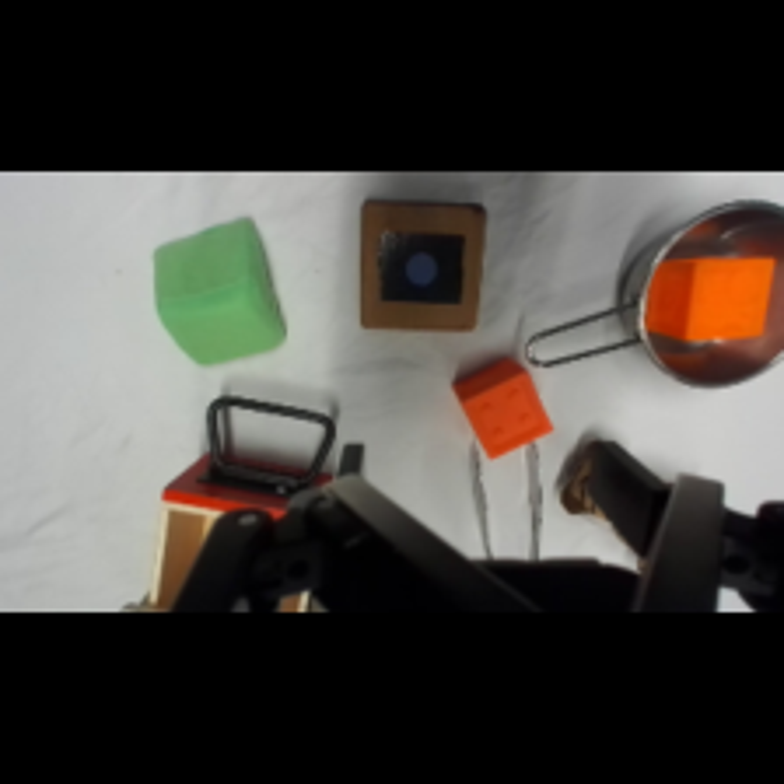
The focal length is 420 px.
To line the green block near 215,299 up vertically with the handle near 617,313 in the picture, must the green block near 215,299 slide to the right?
Yes
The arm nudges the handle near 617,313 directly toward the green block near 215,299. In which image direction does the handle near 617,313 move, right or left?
Left
